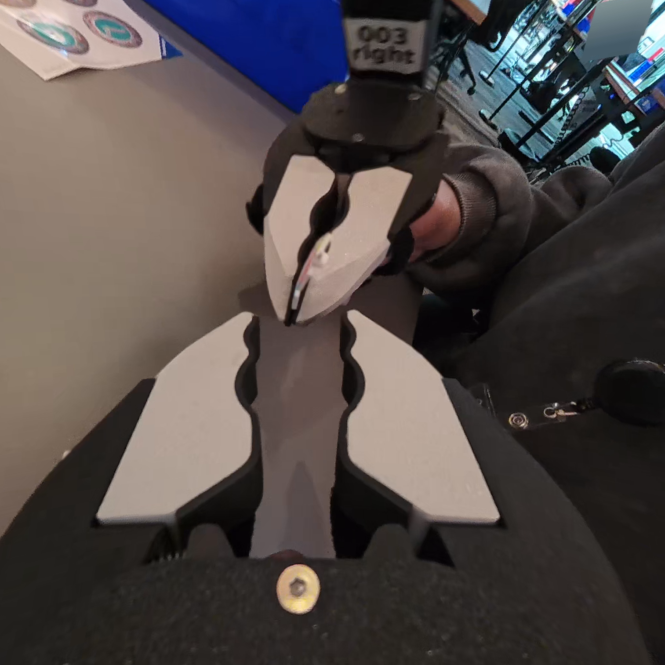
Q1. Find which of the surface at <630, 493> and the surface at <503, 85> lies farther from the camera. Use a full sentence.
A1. Of the surface at <630, 493> and the surface at <503, 85>, the camera is farther from the surface at <503, 85>.

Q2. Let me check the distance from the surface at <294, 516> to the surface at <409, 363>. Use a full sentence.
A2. Taking depth into account, the surface at <294, 516> and the surface at <409, 363> are 5.3 inches apart.

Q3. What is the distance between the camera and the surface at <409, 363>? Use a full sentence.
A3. Measured from the camera, the surface at <409, 363> is 4.0 inches away.

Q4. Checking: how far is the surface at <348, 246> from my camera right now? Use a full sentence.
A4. The distance from the camera to the surface at <348, 246> comes out to 6.3 inches.

